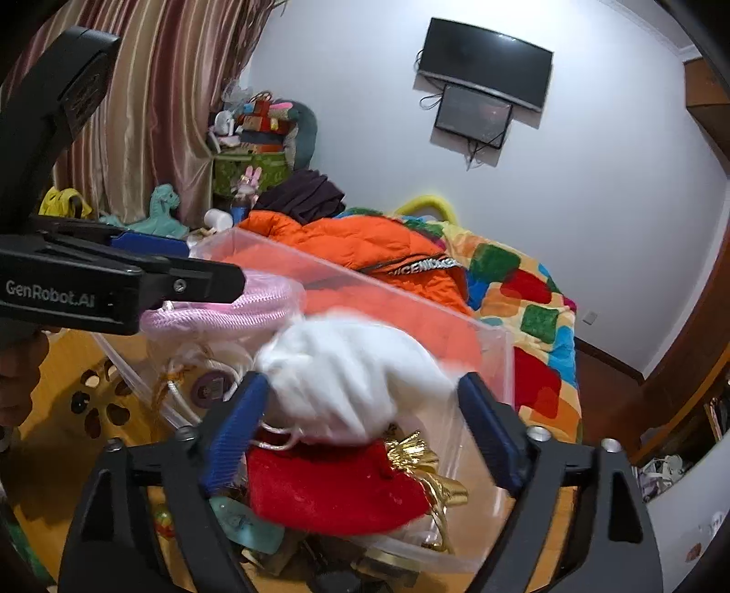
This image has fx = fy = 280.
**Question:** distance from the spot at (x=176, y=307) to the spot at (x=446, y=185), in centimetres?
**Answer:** 167.6 centimetres or so.

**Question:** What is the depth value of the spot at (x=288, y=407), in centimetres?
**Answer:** Depth: 11.1 centimetres.

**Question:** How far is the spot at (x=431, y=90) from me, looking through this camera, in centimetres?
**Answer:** Maybe 125.3 centimetres.

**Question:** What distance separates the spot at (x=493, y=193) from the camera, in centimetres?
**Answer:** The spot at (x=493, y=193) sits about 142.2 centimetres away.

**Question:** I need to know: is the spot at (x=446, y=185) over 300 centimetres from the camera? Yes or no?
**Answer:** No.

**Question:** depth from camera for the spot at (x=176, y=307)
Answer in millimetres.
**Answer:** 127 millimetres or so.

